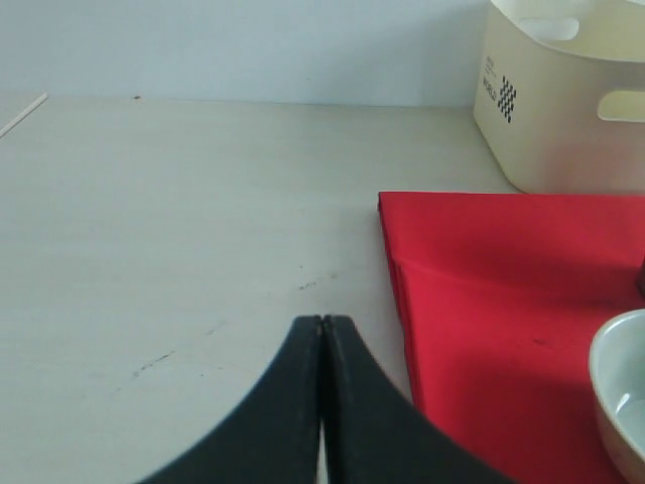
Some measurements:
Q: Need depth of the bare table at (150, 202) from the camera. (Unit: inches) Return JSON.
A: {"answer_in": 18.6}
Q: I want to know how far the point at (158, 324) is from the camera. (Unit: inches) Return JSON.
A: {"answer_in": 13.7}
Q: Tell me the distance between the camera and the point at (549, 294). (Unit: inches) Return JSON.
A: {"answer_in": 14.6}
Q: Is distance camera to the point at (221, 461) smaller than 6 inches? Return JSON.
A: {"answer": true}
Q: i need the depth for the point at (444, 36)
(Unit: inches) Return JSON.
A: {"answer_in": 24.4}
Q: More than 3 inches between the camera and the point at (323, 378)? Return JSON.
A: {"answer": true}
